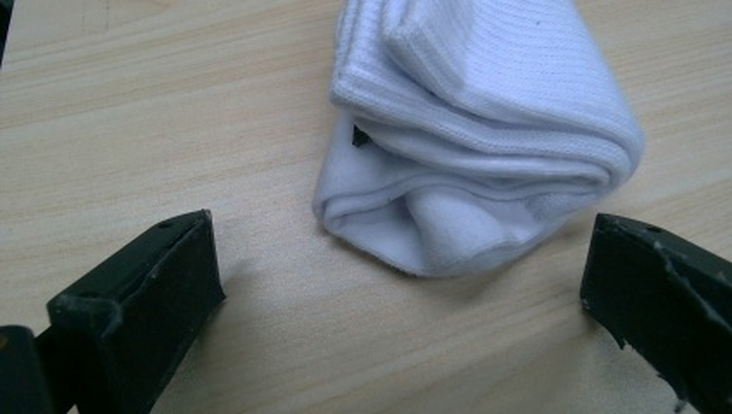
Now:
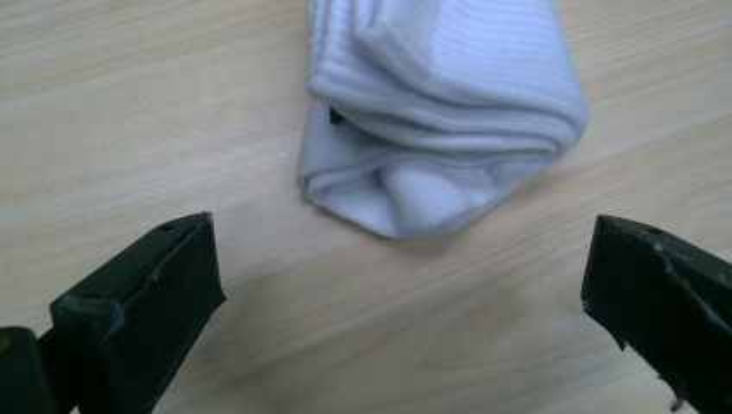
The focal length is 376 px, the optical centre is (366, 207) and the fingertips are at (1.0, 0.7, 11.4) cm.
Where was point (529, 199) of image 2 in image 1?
[578, 240]
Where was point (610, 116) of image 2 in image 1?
[664, 154]
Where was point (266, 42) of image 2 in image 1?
[293, 75]
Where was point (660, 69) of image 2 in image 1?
[714, 109]
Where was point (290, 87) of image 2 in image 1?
[315, 117]
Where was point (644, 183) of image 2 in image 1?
[716, 228]
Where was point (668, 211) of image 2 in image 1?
out of view
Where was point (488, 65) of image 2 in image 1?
[527, 84]
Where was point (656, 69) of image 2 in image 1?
[710, 109]
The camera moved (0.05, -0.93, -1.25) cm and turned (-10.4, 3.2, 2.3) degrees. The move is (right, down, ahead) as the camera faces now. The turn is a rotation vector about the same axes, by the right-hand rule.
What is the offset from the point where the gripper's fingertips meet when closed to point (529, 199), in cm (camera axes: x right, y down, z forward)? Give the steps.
In image 1: (578, 240)
Lens distortion: small
Corrected for the turn = (578, 240) rotated by (10.4, -3.2, -2.3) degrees = (551, 164)
Parallax in y = 164 - 199 = -35 px
Pixels from centre = 164 - 207 = -43 px
Depth = (focal length * move down - pixels from centre * move ahead) / parallax = (376 * (-0.93) - (-43) * (-1.25)) / (-35) = (-349.68 - 53.75) / (-35) = -403.43 / (-35) = 11.5 cm
Right of the camera = (x - centre x) * depth / focal length = (529 - 366) * 11.5 / 376 = 5.0 cm
Down from the camera = (y - centre y) * depth / focal length = (199 - 207) * 11.5 / 376 = -0.2 cm
From the fingertips = (right, down, depth) - fingertips = (5.0, -0.2, 11.5) - (1.0, 0.7, 11.4) = (4.0, -0.9, 0.1) cm
Would closing now pinch that exact spot? maybe
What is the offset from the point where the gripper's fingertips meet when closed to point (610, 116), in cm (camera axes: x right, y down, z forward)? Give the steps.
In image 1: (664, 154)
Lens distortion: small
Corrected for the turn = (664, 154) rotated by (10.4, -3.2, -2.3) degrees = (640, 74)
Parallax in y = 74 - 116 = -42 px
Pixels from centre = 74 - 207 = -133 px
Depth = (focal length * move down - pixels from centre * move ahead) / parallax = (376 * (-0.93) - (-133) * (-1.25)) / (-42) = (-349.68 - 166.25) / (-42) = -515.93 / (-42) = 12.3 cm
Right of the camera = (x - centre x) * depth / focal length = (610 - 366) * 12.3 / 376 = 8.0 cm
Down from the camera = (y - centre y) * depth / focal length = (116 - 207) * 12.3 / 376 = -3.0 cm
From the fingertips = (right, down, depth) - fingertips = (8.0, -3.0, 12.3) - (1.0, 0.7, 11.4) = (7.0, -3.7, 0.9) cm
Would closing now pinch that exact spot? no
